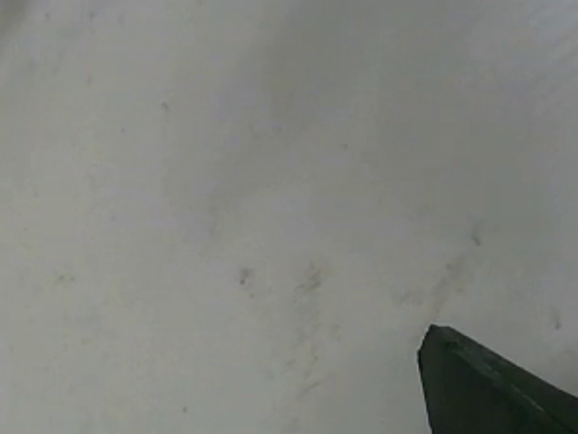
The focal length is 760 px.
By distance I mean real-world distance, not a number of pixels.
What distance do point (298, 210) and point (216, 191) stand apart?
4.0 centimetres

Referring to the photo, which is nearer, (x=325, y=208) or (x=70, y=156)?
(x=325, y=208)

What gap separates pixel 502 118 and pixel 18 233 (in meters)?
0.26

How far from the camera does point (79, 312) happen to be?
0.36m

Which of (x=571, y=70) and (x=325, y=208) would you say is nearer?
(x=571, y=70)

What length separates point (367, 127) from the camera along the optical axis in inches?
10.36

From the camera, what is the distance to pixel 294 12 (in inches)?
10.85

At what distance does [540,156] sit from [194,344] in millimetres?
161

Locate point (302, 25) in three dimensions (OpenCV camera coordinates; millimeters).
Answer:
(4, -68, 274)

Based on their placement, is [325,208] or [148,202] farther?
[148,202]

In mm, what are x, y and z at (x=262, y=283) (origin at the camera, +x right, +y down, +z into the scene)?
(-11, 26, 295)

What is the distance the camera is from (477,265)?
0.25m

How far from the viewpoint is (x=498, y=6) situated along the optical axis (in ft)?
0.77

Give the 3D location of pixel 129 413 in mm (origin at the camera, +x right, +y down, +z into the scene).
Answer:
(-75, 93, 349)

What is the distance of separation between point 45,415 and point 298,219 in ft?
0.65

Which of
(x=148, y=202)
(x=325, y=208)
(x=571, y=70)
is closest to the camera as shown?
(x=571, y=70)

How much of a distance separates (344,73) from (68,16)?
0.15 m

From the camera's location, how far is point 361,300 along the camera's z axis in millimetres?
271

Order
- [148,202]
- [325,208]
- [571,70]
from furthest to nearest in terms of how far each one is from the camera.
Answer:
[148,202] → [325,208] → [571,70]

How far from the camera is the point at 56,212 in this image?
0.36 metres

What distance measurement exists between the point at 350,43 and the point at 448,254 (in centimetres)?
7.9

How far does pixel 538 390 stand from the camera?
0.11 m

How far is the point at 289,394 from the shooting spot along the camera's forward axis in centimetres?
29.3
